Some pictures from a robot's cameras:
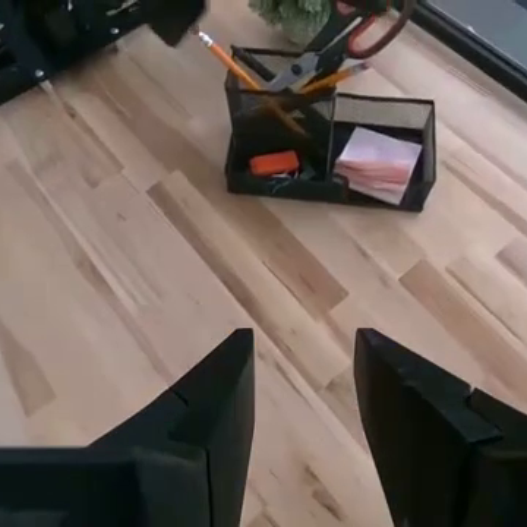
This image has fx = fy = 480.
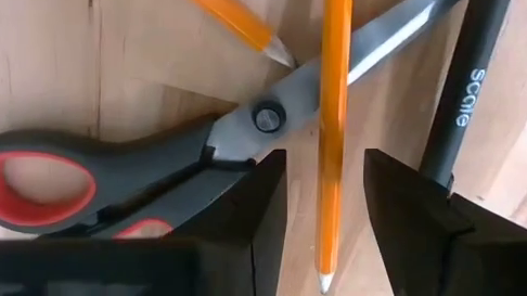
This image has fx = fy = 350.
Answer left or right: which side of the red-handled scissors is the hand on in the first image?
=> Left
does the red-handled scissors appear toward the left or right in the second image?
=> Left
